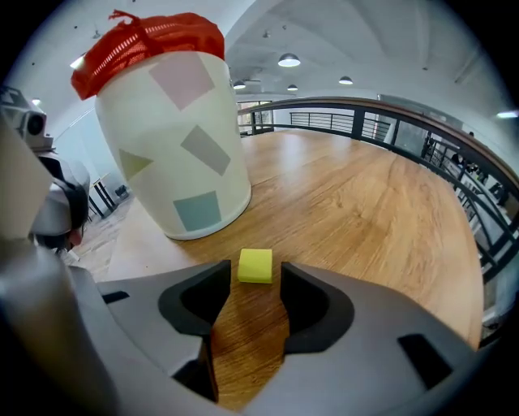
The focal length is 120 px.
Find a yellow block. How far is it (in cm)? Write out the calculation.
Position in the image: (255, 266)
Opposite edges: (238, 266), (272, 266)
Apparent size = 272 − 238 = 34 px
True size ≈ 3.3 cm
Distance = focal length × true size ÷ apparent size = 120 × 3.3 ÷ 34 = 11.6 cm
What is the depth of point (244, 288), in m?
0.101
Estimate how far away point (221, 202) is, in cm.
14.5
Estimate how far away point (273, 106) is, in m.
1.044
